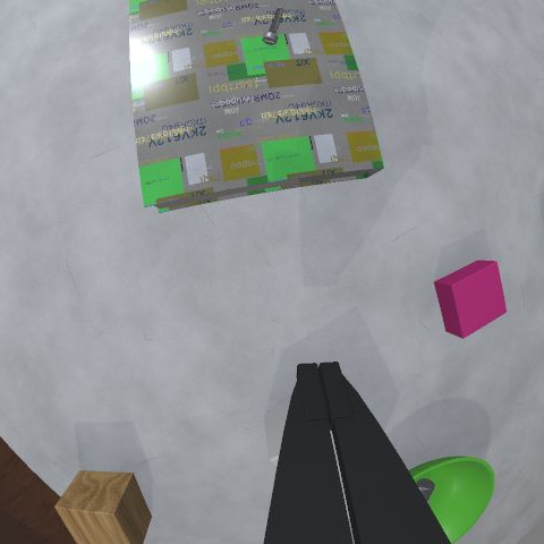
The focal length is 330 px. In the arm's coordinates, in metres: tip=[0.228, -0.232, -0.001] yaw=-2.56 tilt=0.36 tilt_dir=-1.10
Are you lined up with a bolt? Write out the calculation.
Bolt: pixel (273, 28)
Where the gripper would land: (303, 345)
Gap right in the picture ≈ -0.015 m
Gap up in the picture ≈ 0.170 m
Picture right, in the arm's axes = (cos(yaw), sin(yaw)) = (cos(-2.56), sin(-2.56)) = (-0.836, -0.549)
Picture up, in the arm's axes = (-sin(yaw), cos(yaw)) = (0.549, -0.836)
Move = gap right × picture right + gap up × picture up = -0.015 × (-0.836, -0.549) + 0.170 × (0.549, -0.836) = (0.106, -0.134) m
New position = tip + move = (0.228, -0.232) + (0.106, -0.134) = (0.334, -0.366) m
Distance to move = √(0.106² + (-0.134)²) = 0.171 m
Lined up (within 0.02 m)? 0.171 ≥ 0.02, so no
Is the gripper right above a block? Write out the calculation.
Block: pixel (470, 297)
Where the gripper would land: (303, 345)
Gap right in the picture ≈ 0.097 m
Gap up in the picture ≈ 0.026 m
Picture right, in the arm's axes = (cos(yaw), sin(yaw)) = (cos(-2.56), sin(-2.56)) = (-0.836, -0.549)
Picture up, in the arm's axes = (-sin(yaw), cos(yaw)) = (0.549, -0.836)
Move = gap right × picture right + gap up × picture up = 0.097 × (-0.836, -0.549) + 0.026 × (0.549, -0.836) = (-0.067, -0.075) m
New position = tip + move = (0.228, -0.232) + (-0.067, -0.075) = (0.161, -0.307) m
Distance to move = √((-0.067)² + (-0.075)²) = 0.101 m
Lined up (within 0.02 m)? 0.101 ≥ 0.02, so no
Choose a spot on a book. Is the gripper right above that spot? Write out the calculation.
Book: pixel (245, 100)
Where the gripper would land: (303, 345)
Gap right in the picture ≈ -0.031 m
Gap up in the picture ≈ 0.128 m
Picture right, in the arm's axes = (cos(yaw), sin(yaw)) = (cos(-2.56), sin(-2.56)) = (-0.836, -0.549)
Picture up, in the arm's axes = (-sin(yaw), cos(yaw)) = (0.549, -0.836)
Move = gap right × picture right + gap up × picture up = -0.031 × (-0.836, -0.549) + 0.128 × (0.549, -0.836) = (0.096, -0.090) m
New position = tip + move = (0.228, -0.232) + (0.096, -0.090) = (0.324, -0.322) m
Distance to move = √(0.096² + (-0.090)²) = 0.132 m
Lined up (within 0.02 m)? 0.132 ≥ 0.02, so no
